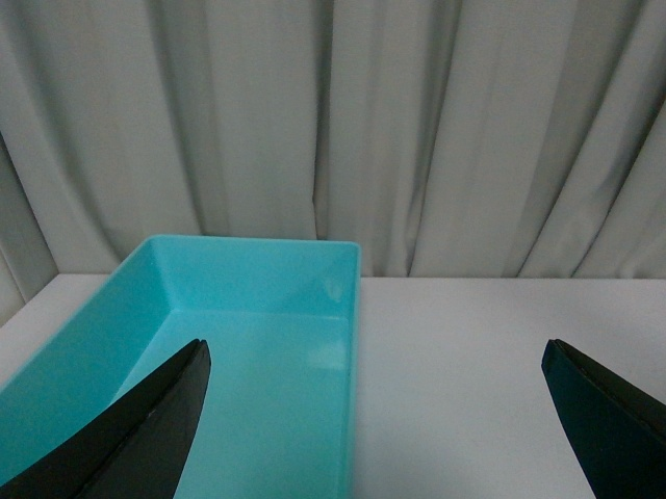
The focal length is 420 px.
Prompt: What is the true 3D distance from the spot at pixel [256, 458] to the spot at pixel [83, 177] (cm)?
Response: 38.1 centimeters

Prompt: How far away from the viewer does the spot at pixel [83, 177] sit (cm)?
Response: 49.2 centimeters

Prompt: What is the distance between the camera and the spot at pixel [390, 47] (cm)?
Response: 40.3 centimeters

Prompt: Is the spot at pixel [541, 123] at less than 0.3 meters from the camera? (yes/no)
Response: no

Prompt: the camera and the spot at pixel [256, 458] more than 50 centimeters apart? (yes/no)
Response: no

